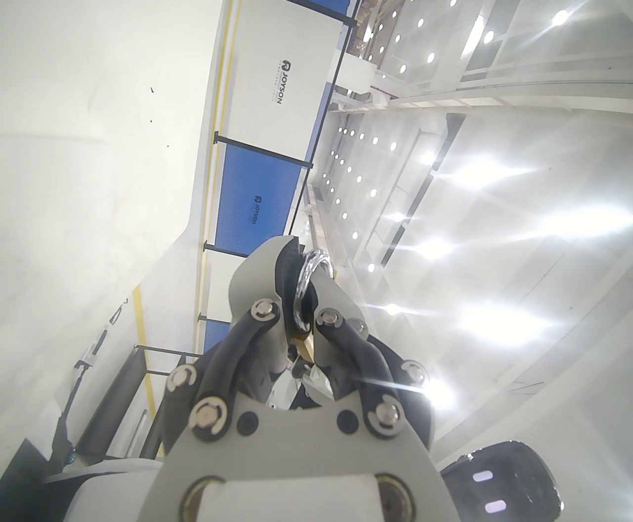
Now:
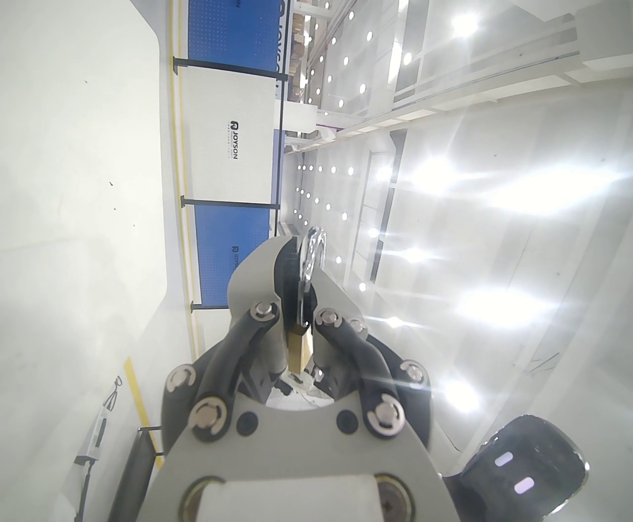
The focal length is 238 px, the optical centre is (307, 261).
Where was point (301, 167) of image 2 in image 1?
[343, 130]
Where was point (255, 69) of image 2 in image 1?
[323, 8]
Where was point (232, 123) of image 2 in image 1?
[284, 63]
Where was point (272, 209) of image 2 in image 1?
[304, 167]
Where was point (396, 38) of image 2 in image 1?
[482, 11]
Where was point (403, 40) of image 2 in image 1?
[489, 15]
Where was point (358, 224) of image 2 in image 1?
[385, 204]
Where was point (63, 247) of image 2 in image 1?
[87, 149]
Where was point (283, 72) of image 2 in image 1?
[352, 17]
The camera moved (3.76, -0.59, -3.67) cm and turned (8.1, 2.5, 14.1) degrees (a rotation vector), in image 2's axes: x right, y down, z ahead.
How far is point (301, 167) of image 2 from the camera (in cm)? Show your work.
Same point in image 1: (343, 130)
Lens distortion: small
With the camera's turn undone = (343, 130) rotated by (-8.1, -2.5, -14.1) degrees = (304, 168)
Parallax in x = 304 − 301 = 3 px, too small to triangulate
Depth by eye ≈ 715.6 cm
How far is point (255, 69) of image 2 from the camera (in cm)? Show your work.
Same point in image 1: (323, 8)
Lens distortion: too large to triangulate
Depth by eye ≈ 242.6 cm
